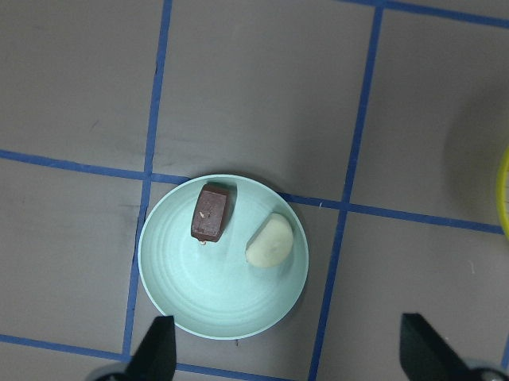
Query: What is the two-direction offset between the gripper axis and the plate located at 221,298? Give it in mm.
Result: 56 mm left, 105 mm down
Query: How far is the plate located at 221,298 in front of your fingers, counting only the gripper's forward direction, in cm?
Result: 28.7 cm
